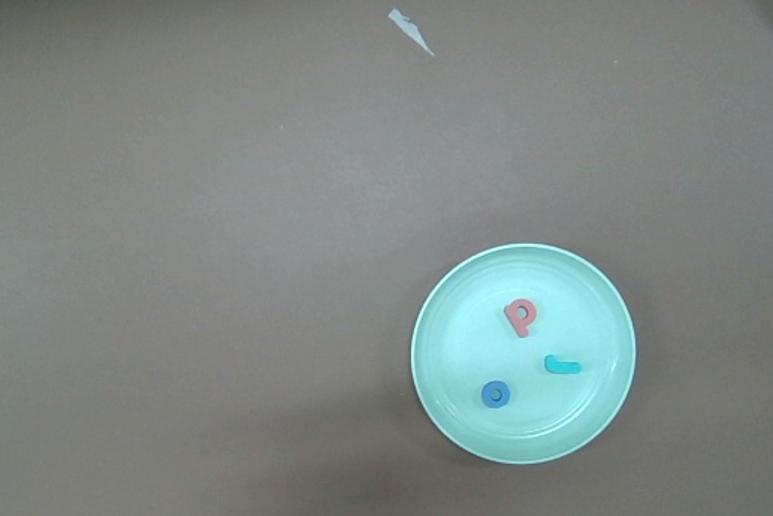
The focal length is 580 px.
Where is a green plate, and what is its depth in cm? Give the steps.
Location: (525, 341)
Edges: (411, 353), (634, 353)
Size in pixels = 634 - 411 = 223 px
Real size ≈ 19.5 cm
Depth = focal length × real size / size in pixels = 580 × 19.5 / 223 = 50.7 cm
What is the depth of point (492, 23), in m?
0.506
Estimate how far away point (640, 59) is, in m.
0.503
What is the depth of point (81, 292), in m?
0.551
